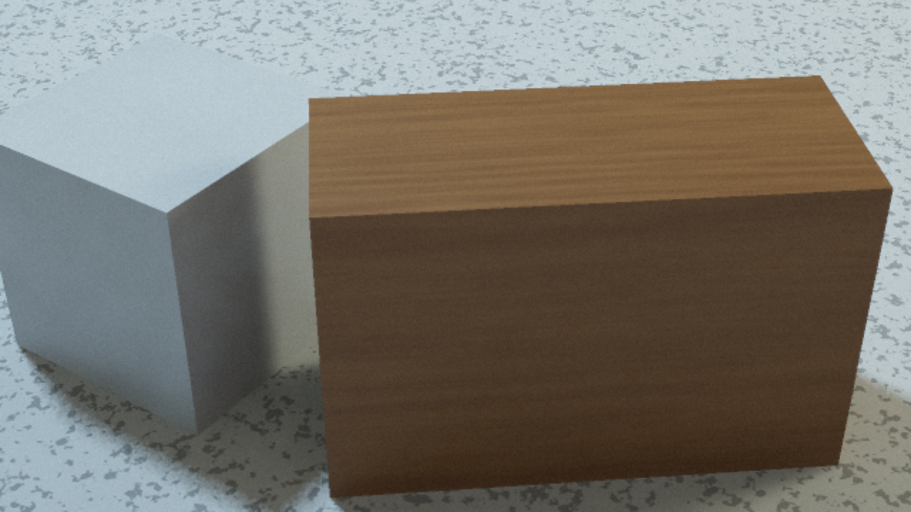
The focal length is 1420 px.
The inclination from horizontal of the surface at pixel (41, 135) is 0 deg.
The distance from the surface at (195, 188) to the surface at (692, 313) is 87 millimetres.
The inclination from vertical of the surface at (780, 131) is 90 deg.
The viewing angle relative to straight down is 56 deg.
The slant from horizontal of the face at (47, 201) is 90 deg.
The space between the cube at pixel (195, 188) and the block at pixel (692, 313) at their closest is 6 millimetres.
